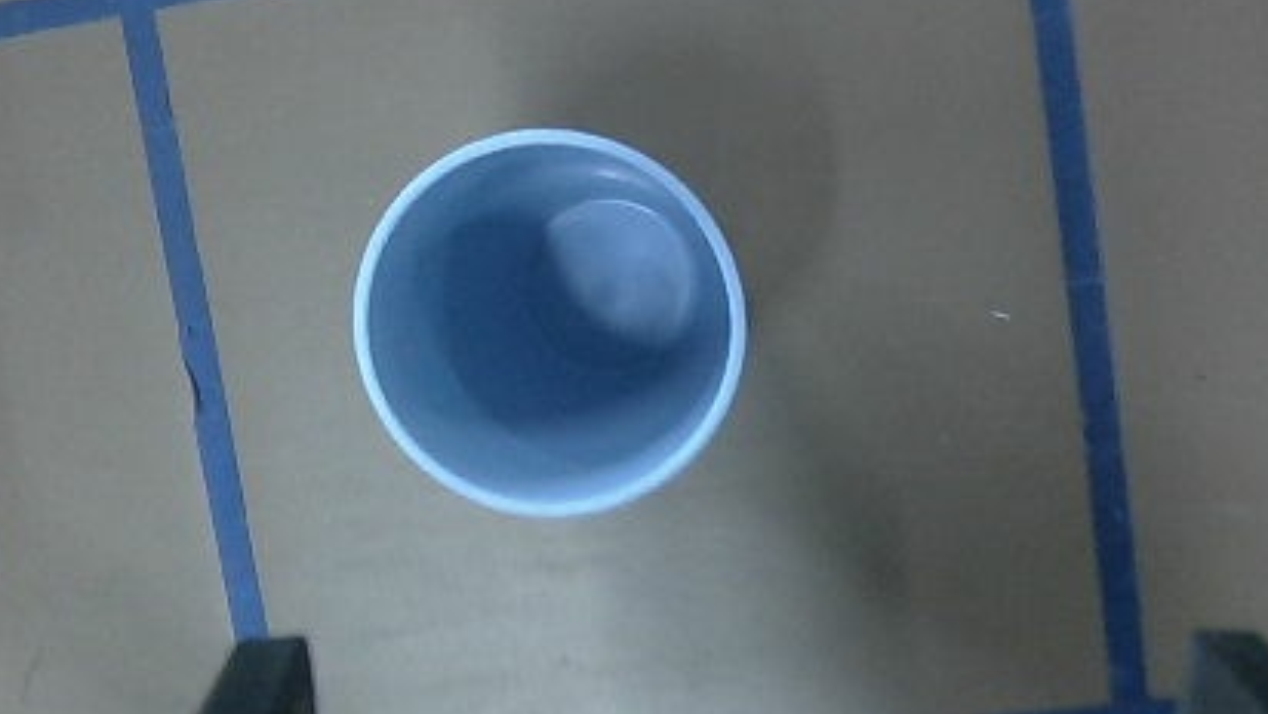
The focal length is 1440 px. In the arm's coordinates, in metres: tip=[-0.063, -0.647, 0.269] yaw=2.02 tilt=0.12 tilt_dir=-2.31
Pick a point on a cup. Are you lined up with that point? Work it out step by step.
Cup: at (549, 296)
Spot straight below the gripper: (742, 381)
Offset right in the picture ≈ -0.052 m
Offset up in the picture ≈ 0.023 m
Picture right, in the arm's axes = (cos(yaw), sin(yaw)) = (cos(2.02), sin(2.02)) = (-0.434, 0.901)
Picture up, in the arm's axes = (-sin(yaw), cos(yaw)) = (-0.901, -0.434)
Move = offset right × picture right + offset up × picture up = -0.052 × (-0.434, 0.901) + 0.023 × (-0.901, -0.434) = (0.002, -0.057) m
New position = tip + move = (-0.063, -0.647) + (0.002, -0.057) = (-0.061, -0.704) m
Distance to move = √(0.002² + (-0.057)²) = 0.057 m
Lined up (within 0.02 m)? 0.057 ≥ 0.02, so no
